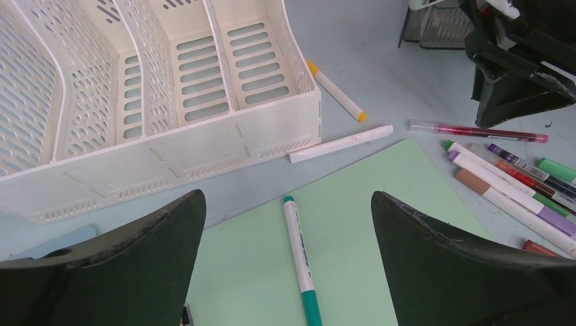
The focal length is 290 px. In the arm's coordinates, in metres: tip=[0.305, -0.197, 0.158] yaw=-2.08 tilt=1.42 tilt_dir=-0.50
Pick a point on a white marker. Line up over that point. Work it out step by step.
White marker: at (346, 142)
Where the gripper would land: (301, 260)
Offset right in the picture ≈ 0.055 m
Offset up in the picture ≈ 0.128 m
Picture right, in the arm's axes = (cos(yaw), sin(yaw)) = (cos(-2.08), sin(-2.08)) = (-0.487, -0.873)
Picture up, in the arm's axes = (-sin(yaw), cos(yaw)) = (0.873, -0.487)
Move = offset right · picture right + offset up · picture up = 0.055 · (-0.487, -0.873) + 0.128 · (0.873, -0.487) = (0.085, -0.110) m
New position = tip + move = (0.305, -0.197) + (0.085, -0.110) = (0.390, -0.307) m
Distance to move = √(0.085² + (-0.110)²) = 0.139 m
Lined up already (within 0.02 m)? 0.139 ≥ 0.02, so no
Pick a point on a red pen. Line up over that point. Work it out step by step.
Red pen: at (420, 125)
Where the gripper would land: (301, 260)
Offset right in the picture ≈ 0.140 m
Offset up in the picture ≈ 0.147 m
Picture right, in the arm's axes = (cos(yaw), sin(yaw)) = (cos(-2.08), sin(-2.08)) = (-0.487, -0.873)
Picture up, in the arm's axes = (-sin(yaw), cos(yaw)) = (0.873, -0.487)
Move = offset right · picture right + offset up · picture up = 0.140 · (-0.487, -0.873) + 0.147 · (0.873, -0.487) = (0.060, -0.194) m
New position = tip + move = (0.305, -0.197) + (0.060, -0.194) = (0.365, -0.391) m
Distance to move = √(0.060² + (-0.194)²) = 0.203 m
Lined up already (within 0.02 m)? 0.203 ≥ 0.02, so no
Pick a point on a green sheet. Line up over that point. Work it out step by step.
Green sheet: at (242, 293)
Where the gripper would land: (301, 260)
Offset right in the picture ≈ -0.054 m
Offset up in the picture ≈ -0.026 m
Picture right, in the arm's axes = (cos(yaw), sin(yaw)) = (cos(-2.08), sin(-2.08)) = (-0.487, -0.873)
Picture up, in the arm's axes = (-sin(yaw), cos(yaw)) = (0.873, -0.487)
Move = offset right · picture right + offset up · picture up = -0.054 · (-0.487, -0.873) + (-0.026) · (0.873, -0.487) = (0.004, 0.060) m
New position = tip + move = (0.305, -0.197) + (0.004, 0.060) = (0.309, -0.137) m
Distance to move = √(0.004² + 0.060²) = 0.060 m
Lined up already (within 0.02 m)? 0.060 ≥ 0.02, so no
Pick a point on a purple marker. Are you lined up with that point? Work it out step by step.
Purple marker: at (545, 176)
Where the gripper would land: (301, 260)
Offset right in the picture ≈ 0.246 m
Offset up in the picture ≈ 0.076 m
Picture right, in the arm's axes = (cos(yaw), sin(yaw)) = (cos(-2.08), sin(-2.08)) = (-0.487, -0.873)
Picture up, in the arm's axes = (-sin(yaw), cos(yaw)) = (0.873, -0.487)
Move = offset right · picture right + offset up · picture up = 0.246 · (-0.487, -0.873) + 0.076 · (0.873, -0.487) = (-0.053, -0.252) m
New position = tip + move = (0.305, -0.197) + (-0.053, -0.252) = (0.252, -0.449) m
Distance to move = √((-0.053)² + (-0.252)²) = 0.258 m
Lined up (within 0.02 m)? 0.258 ≥ 0.02, so no
